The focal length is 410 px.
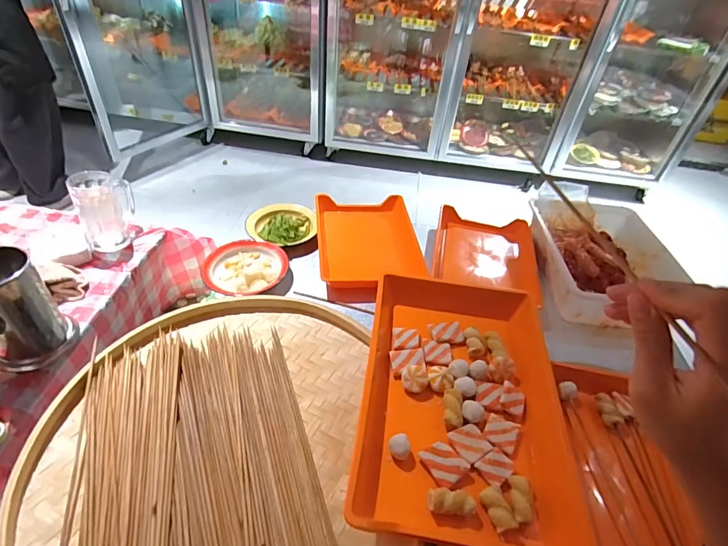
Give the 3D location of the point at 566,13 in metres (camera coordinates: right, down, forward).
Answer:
(1.053, -1.350, 2.139)

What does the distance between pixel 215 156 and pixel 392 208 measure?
1735 mm

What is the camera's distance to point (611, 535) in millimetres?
487

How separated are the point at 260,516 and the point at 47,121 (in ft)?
6.031

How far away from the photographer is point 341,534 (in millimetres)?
469

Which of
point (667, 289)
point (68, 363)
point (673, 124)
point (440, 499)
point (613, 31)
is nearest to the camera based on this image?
point (667, 289)

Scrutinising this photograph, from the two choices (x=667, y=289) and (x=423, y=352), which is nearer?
(x=667, y=289)

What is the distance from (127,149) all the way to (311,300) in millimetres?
2177

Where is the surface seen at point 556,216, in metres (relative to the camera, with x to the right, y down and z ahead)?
(0.426, -0.124, 0.910)

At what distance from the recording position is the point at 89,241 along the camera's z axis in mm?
850

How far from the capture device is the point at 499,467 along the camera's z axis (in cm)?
50.2

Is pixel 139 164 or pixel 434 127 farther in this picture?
pixel 139 164

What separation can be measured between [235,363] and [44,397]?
11.34 inches

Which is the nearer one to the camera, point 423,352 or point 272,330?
point 423,352

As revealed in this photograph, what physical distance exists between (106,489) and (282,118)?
2.217 metres

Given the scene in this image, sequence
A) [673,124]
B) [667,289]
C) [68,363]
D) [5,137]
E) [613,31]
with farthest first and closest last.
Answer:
[673,124] → [613,31] → [5,137] → [68,363] → [667,289]

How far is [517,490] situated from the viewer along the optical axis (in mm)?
473

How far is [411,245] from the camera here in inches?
33.58

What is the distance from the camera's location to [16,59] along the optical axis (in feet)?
4.736

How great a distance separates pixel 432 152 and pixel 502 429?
5.966ft

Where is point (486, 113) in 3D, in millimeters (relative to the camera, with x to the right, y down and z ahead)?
(781, -1016, 2626)

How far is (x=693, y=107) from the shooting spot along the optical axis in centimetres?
200.5

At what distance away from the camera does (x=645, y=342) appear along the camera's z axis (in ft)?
0.854
